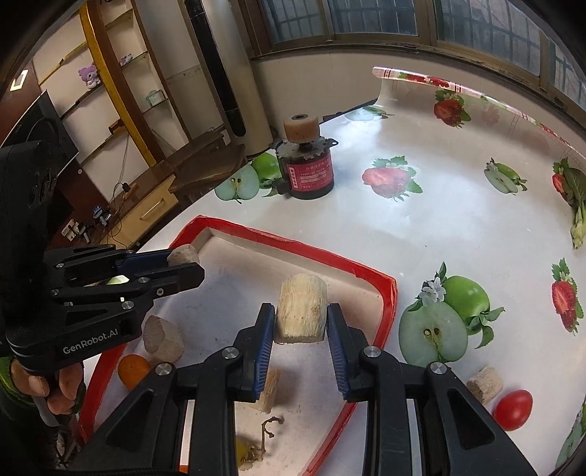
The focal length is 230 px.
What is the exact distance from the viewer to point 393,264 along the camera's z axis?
0.181 m

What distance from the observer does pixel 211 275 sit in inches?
8.22

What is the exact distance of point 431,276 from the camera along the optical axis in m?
0.166

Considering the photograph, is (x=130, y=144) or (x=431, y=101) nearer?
(x=431, y=101)

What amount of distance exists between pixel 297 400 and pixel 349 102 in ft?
5.072

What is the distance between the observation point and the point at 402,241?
19.3 centimetres

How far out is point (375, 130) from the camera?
0.317m

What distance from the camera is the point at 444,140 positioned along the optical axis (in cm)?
28.1

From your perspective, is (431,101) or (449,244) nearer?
(449,244)

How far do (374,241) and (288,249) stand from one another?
8.0 centimetres

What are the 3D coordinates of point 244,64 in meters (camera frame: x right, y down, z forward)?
(-0.415, -1.450, 1.254)

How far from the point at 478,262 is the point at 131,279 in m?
0.273

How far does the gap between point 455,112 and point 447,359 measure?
1.363 feet

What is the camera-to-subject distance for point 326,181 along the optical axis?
0.778ft

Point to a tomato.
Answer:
(513, 409)

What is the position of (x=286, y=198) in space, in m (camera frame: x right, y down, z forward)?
(-0.014, -0.063, 0.260)

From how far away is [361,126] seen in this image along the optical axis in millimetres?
328

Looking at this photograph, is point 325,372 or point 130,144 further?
point 130,144
